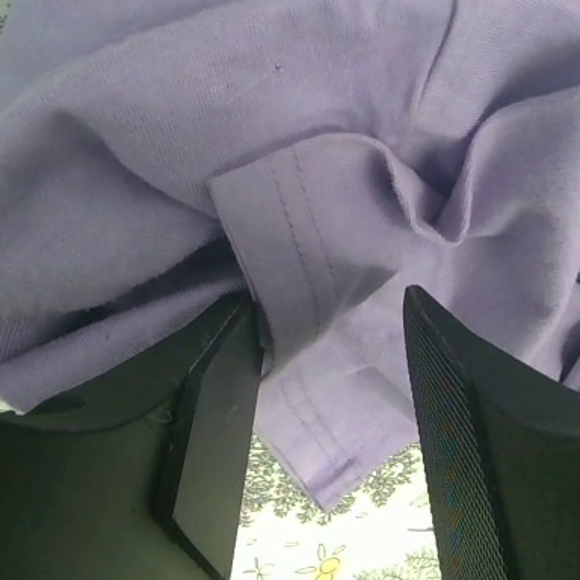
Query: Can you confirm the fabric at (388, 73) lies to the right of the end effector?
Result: yes
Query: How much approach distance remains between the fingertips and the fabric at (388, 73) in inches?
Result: 1.4 inches along the approach axis.
